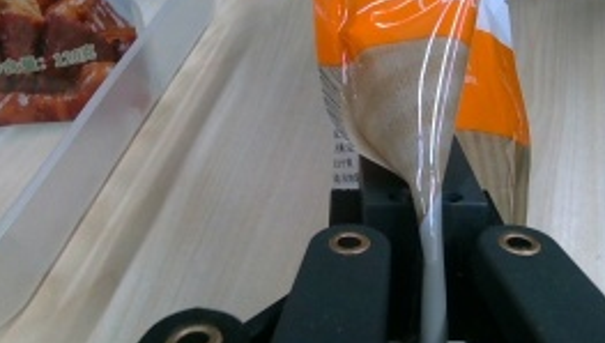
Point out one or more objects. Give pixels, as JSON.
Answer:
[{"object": "film", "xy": [401, 28]}]

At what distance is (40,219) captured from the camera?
0.192 m

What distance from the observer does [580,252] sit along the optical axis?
0.219 meters

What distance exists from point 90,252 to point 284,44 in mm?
152

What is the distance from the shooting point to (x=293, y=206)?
235 millimetres

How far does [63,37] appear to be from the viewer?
22.2 centimetres

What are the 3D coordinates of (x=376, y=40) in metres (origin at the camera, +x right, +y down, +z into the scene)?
(0.015, -0.027, 0.099)

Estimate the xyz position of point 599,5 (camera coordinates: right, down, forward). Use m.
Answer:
(0.207, -0.115, 0.319)

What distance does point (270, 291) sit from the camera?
21.3 centimetres

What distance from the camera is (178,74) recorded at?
28.2cm

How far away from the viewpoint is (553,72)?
282 mm

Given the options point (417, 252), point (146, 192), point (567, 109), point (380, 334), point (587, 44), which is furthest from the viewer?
point (587, 44)

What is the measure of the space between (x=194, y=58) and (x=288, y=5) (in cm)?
7.3

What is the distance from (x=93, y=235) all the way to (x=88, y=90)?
0.224ft

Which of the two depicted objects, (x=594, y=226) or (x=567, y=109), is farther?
(x=567, y=109)

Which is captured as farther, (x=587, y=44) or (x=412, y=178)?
(x=587, y=44)

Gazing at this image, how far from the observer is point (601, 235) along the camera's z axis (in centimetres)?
22.3
